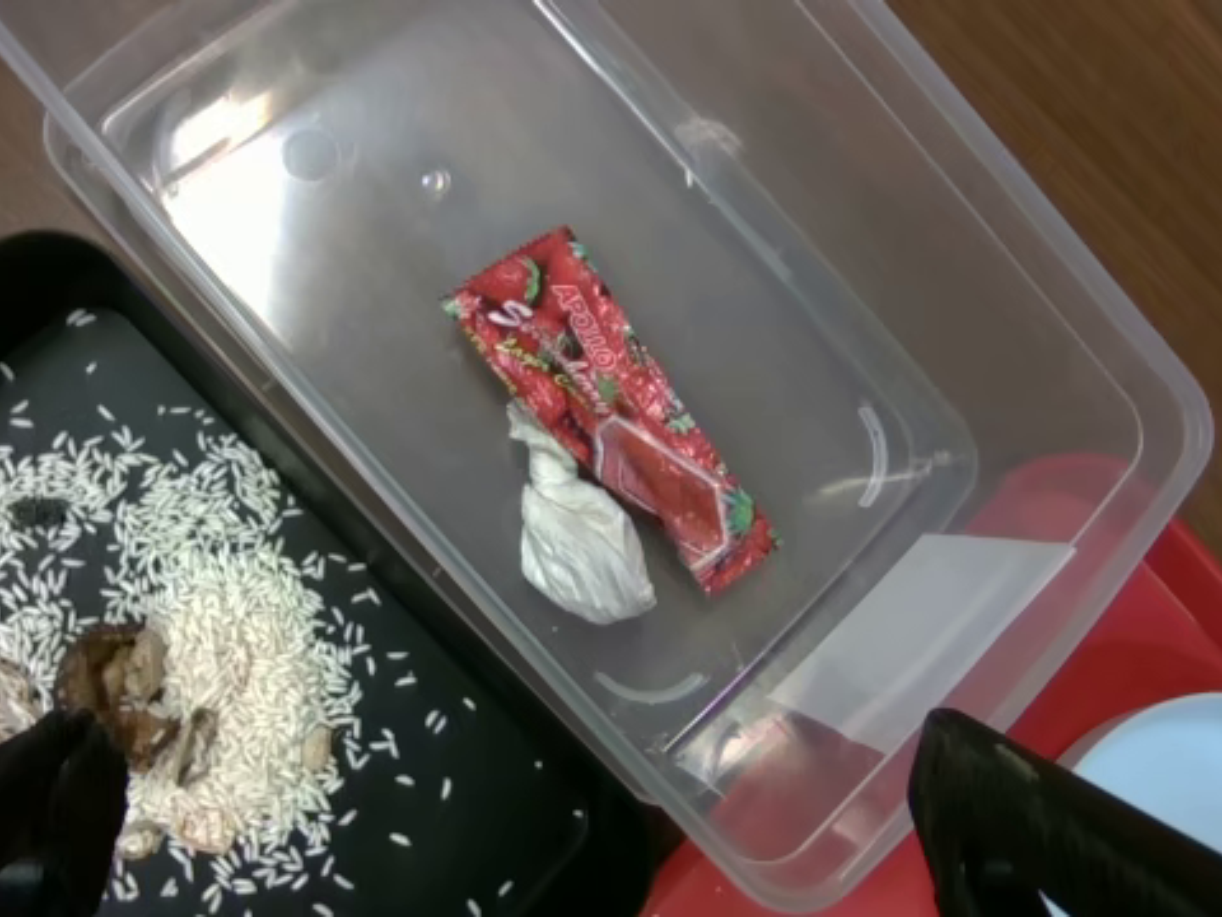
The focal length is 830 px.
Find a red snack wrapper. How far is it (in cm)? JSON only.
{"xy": [535, 309], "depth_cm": 28.0}
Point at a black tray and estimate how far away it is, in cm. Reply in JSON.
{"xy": [571, 852], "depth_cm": 27.7}
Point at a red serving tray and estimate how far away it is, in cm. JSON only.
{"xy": [1182, 640], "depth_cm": 32.9}
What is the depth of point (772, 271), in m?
0.318
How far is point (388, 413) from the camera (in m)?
0.285
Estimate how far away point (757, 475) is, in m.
0.306
